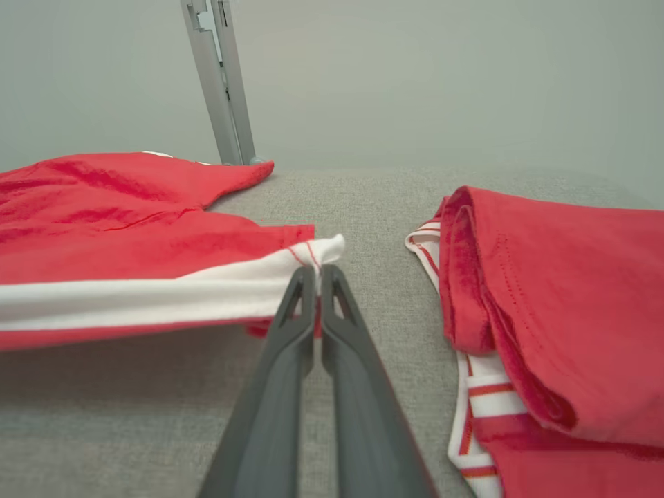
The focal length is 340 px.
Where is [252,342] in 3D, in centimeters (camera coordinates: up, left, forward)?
(-5.0, 4.3, 18.0)

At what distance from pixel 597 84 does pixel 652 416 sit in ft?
2.09

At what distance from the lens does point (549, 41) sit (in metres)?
0.53

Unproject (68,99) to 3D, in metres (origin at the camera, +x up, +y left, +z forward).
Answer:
(0.286, 0.501, 0.597)

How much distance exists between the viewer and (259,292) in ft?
0.39

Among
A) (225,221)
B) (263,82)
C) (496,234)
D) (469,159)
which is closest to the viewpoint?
(496,234)

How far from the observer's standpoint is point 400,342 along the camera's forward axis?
7.20 inches

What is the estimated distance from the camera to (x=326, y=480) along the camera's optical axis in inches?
5.29

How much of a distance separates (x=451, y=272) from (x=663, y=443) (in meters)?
0.10

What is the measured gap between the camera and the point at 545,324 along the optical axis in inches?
6.05

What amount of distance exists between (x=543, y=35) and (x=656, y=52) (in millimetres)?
180

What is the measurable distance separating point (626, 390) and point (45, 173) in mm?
407

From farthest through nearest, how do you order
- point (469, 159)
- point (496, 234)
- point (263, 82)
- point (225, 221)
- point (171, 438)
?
point (469, 159)
point (263, 82)
point (225, 221)
point (496, 234)
point (171, 438)

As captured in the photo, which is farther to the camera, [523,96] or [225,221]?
[523,96]

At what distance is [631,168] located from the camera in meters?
0.66

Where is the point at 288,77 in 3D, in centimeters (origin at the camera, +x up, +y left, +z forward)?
(29.7, 7.6, 58.1)

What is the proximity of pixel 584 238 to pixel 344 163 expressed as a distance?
20.81 inches

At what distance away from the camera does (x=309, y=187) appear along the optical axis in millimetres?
324

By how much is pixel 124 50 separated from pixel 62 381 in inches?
23.71

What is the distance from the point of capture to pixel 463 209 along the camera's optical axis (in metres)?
0.21

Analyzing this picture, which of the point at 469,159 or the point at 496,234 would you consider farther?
the point at 469,159

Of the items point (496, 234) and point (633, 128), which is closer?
point (496, 234)

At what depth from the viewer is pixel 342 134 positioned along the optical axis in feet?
2.11
